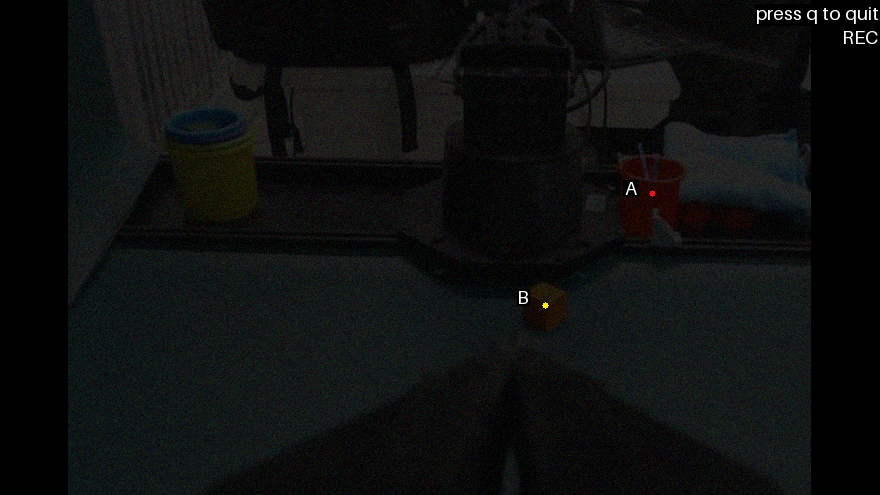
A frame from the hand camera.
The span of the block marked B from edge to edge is 3.3cm.
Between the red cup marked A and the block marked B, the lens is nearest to the block.
